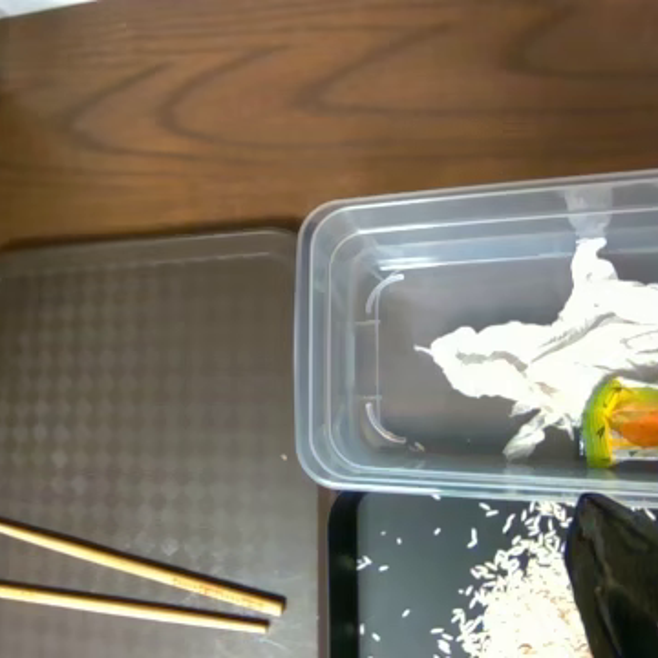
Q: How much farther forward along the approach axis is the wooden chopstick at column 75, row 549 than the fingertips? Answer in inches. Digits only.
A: 9.2
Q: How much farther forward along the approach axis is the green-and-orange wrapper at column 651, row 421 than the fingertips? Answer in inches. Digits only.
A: 6.7
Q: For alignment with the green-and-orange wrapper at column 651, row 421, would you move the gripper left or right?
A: right
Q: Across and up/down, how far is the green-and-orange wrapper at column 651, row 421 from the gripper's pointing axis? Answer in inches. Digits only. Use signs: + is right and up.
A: [7.3, -3.5]
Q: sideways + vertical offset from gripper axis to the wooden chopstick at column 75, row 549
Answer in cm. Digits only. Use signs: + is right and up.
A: [-13.3, -23.7]
